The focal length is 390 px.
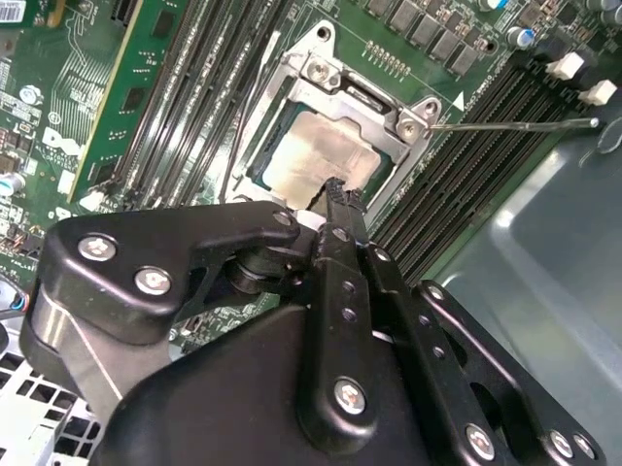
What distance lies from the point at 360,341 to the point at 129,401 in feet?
0.14

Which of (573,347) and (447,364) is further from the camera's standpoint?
(573,347)

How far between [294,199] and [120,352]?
123 mm

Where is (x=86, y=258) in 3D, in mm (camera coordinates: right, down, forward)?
(-38, 5, 66)

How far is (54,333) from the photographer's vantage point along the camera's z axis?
0.07m

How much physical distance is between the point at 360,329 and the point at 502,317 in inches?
4.53

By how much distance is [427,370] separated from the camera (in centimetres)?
7.7

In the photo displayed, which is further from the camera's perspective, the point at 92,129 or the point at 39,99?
the point at 39,99

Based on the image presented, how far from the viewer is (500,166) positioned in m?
0.18

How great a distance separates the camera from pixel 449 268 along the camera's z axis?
0.21 metres

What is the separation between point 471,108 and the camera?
0.17 meters

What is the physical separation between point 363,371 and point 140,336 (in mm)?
40

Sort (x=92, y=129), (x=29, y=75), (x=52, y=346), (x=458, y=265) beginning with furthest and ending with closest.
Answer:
(x=458, y=265), (x=29, y=75), (x=92, y=129), (x=52, y=346)

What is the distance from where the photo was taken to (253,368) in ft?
0.22

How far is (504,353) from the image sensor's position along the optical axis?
0.10m

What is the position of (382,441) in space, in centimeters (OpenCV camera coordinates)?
(1.2, 3.6, 6.5)

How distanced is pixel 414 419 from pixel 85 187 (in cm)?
14.5

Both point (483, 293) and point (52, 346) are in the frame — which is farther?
point (483, 293)

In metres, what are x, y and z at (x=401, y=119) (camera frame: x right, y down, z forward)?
(0.040, -0.048, 0.167)

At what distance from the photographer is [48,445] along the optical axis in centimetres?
21.4

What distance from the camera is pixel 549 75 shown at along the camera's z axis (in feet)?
0.50

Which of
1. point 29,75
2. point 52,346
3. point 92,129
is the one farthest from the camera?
point 29,75

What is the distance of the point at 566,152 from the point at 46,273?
20.4 centimetres
